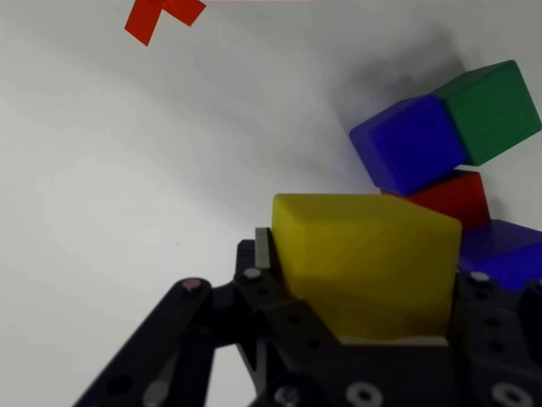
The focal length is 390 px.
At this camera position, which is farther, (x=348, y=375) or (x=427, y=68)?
(x=427, y=68)

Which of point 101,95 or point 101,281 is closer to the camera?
point 101,95

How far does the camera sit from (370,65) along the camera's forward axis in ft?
0.933

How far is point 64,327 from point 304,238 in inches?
10.10

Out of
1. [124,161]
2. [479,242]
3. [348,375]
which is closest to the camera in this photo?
[348,375]

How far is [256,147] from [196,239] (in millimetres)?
82

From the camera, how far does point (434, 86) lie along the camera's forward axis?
292 millimetres

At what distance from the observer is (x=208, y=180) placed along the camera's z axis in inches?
11.20

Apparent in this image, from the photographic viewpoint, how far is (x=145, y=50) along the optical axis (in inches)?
10.45

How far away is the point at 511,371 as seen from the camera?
78 mm

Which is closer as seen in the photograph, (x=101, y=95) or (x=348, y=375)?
(x=348, y=375)

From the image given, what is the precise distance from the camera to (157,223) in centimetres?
28.5

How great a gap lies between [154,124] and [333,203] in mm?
176

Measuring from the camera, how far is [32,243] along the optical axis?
0.912ft

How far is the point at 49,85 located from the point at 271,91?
0.155m

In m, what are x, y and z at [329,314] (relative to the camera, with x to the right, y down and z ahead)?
(0.018, 0.034, 0.120)

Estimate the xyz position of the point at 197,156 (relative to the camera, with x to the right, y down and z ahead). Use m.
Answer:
(-0.054, -0.035, 0.281)

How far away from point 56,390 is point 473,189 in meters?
0.339

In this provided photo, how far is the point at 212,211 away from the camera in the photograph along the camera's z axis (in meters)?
0.288

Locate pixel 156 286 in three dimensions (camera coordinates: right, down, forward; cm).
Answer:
(-8.8, 6.3, 29.3)

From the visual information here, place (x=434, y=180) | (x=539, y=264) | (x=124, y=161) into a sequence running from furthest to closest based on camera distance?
(x=124, y=161), (x=434, y=180), (x=539, y=264)

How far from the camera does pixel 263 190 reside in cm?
29.0

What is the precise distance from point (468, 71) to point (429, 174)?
9.9 centimetres
